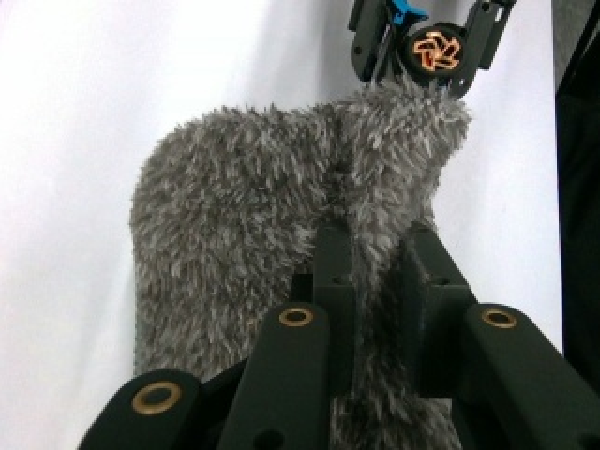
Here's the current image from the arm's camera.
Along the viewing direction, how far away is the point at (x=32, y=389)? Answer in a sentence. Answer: From the viewpoint of this photo, the point at (x=32, y=389) is 0.175m away.
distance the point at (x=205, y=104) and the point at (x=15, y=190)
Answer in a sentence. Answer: The 3D distance between the point at (x=205, y=104) and the point at (x=15, y=190) comes to 0.095m.
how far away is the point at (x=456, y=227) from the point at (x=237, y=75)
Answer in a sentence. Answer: The real-world distance between the point at (x=237, y=75) and the point at (x=456, y=227) is approximately 0.136m.
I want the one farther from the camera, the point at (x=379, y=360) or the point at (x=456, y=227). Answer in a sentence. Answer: Of the point at (x=379, y=360) and the point at (x=456, y=227), the one sitting further away is the point at (x=456, y=227).
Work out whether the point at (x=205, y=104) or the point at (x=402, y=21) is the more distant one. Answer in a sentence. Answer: Looking at the point at (x=205, y=104) and the point at (x=402, y=21), the one further back is the point at (x=205, y=104).
